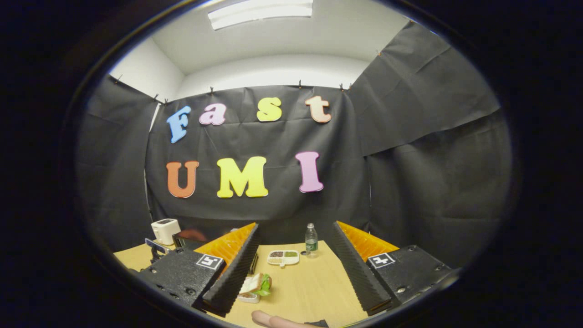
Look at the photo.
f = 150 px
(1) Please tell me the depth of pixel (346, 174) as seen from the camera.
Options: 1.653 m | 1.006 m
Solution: 1.006 m
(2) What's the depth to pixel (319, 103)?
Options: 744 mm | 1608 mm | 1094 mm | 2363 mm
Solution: 1094 mm
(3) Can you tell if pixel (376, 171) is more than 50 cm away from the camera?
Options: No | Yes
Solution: Yes
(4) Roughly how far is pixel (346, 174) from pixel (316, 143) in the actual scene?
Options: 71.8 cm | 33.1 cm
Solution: 33.1 cm
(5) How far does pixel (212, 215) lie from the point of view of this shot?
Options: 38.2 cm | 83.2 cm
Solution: 83.2 cm
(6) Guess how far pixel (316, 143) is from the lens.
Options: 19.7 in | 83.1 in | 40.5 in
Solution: 40.5 in
